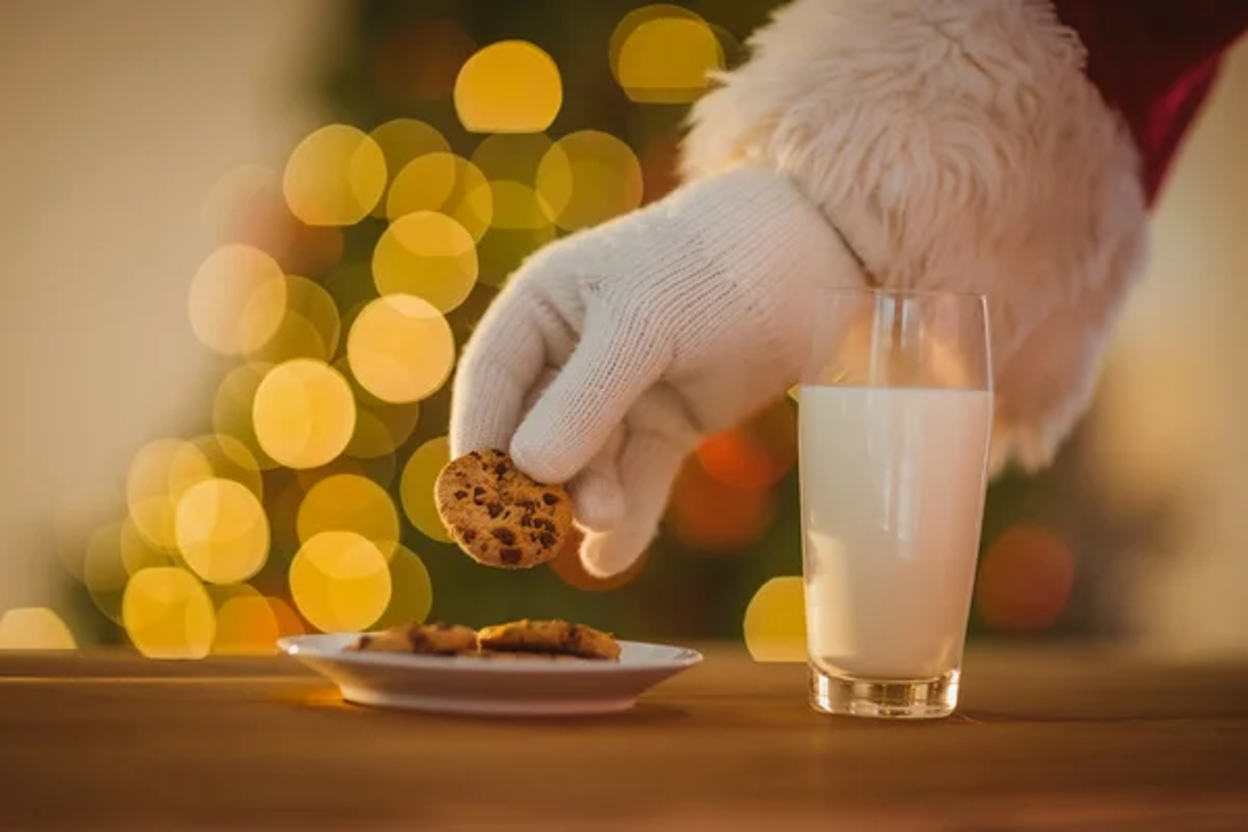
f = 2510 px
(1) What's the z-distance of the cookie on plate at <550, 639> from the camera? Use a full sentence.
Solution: In this image, the depth of the cookie on plate at <550, 639> is roughly 82.0 centimetres.
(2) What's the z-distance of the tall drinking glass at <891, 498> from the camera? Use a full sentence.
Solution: In this image, the depth of the tall drinking glass at <891, 498> is roughly 83.0 centimetres.
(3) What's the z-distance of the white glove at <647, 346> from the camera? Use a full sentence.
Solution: In this image, the depth of the white glove at <647, 346> is roughly 93.7 centimetres.
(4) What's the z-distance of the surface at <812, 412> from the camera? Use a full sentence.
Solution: In this image, the depth of the surface at <812, 412> is roughly 84.6 centimetres.
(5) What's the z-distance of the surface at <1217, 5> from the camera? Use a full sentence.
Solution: In this image, the depth of the surface at <1217, 5> is roughly 109.2 centimetres.
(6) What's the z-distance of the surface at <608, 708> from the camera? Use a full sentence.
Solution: In this image, the depth of the surface at <608, 708> is roughly 82.4 centimetres.
